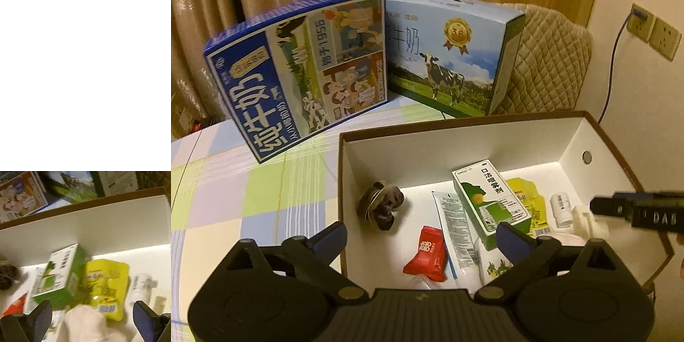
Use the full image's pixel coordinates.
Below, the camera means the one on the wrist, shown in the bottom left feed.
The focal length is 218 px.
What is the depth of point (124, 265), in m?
0.358
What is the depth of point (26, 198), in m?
0.529
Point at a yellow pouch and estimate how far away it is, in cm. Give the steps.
Position in the image: (106, 285)
Edge pixels: (85, 287), (126, 292)
Size in the image = sqrt((126 - 85)**2 + (292 - 287)**2) = 41 px
Physical size ~ 6.3 cm
Distance from the camera = focal length * physical size / size in the image = 218 * 6.3 / 41 = 33.5 cm
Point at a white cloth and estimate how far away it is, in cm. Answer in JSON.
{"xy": [93, 338], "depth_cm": 23.2}
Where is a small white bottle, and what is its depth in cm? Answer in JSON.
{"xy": [141, 287], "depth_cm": 30.4}
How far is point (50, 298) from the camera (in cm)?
29.4
